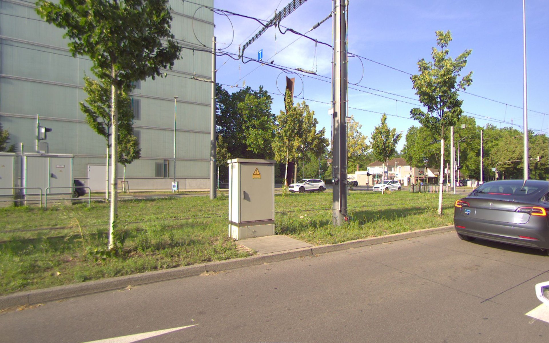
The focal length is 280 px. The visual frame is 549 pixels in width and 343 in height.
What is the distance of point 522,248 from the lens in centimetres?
586

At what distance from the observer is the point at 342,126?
24.9 ft

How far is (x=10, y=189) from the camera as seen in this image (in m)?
11.7

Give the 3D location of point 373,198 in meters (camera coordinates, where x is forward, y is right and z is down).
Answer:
(17.35, 5.96, 1.49)

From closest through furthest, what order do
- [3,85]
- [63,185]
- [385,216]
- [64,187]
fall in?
[385,216] → [63,185] → [64,187] → [3,85]

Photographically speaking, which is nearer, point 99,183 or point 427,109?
point 427,109

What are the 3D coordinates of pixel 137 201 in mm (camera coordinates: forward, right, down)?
(14054, -6963, 1342)

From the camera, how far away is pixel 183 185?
36.3m

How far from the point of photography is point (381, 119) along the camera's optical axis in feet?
78.0

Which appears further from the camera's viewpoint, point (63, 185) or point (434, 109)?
point (63, 185)

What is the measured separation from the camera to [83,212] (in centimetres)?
1048

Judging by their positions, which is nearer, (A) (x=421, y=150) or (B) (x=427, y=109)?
(B) (x=427, y=109)

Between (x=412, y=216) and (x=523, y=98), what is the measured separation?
9438mm

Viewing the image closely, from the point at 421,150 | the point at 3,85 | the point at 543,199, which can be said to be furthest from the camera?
the point at 421,150

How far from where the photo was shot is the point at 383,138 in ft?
81.9

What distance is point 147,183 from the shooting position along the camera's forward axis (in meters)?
34.0

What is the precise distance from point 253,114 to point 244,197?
4156 centimetres

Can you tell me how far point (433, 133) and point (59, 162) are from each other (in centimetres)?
1567

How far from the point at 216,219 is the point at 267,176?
3.34m

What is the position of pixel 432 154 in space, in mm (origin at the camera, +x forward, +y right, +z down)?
(70679, 39090, -4586)

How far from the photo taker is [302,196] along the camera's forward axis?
17953 mm

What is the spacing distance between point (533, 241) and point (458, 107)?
5.05 metres

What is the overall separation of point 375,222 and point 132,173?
3224 centimetres
